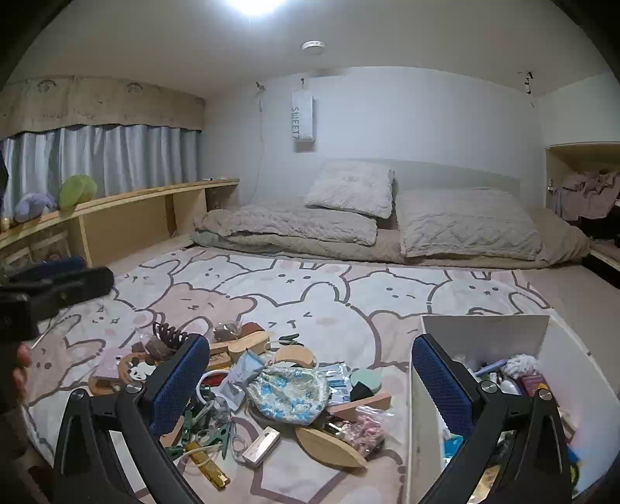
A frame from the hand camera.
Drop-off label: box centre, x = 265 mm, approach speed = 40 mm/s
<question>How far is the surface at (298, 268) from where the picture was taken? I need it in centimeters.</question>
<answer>around 82.8 centimetres</answer>
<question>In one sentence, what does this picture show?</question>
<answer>A wide-angle view of a bedroom where grippers with blue pads are near a heap of small items on a bed, beside an open white box.</answer>
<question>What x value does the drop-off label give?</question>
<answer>265 mm</answer>
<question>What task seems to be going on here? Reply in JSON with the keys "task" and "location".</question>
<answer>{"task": "sorting or tidying small items between a pile and an open box", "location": "on a bed"}</answer>
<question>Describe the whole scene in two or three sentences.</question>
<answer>A bed with a cartoon animal patterned cover has a pile of small mixed items on it, including hair clips, wooden-looking pieces and a floral pouch. A white open box holding more odds and ends sits to the right, and dark gripper jaws with blue pads reach in from the bottom. Pillows lie at the far end of the bed against a pale wall, with a curtained window on the left.</answer>
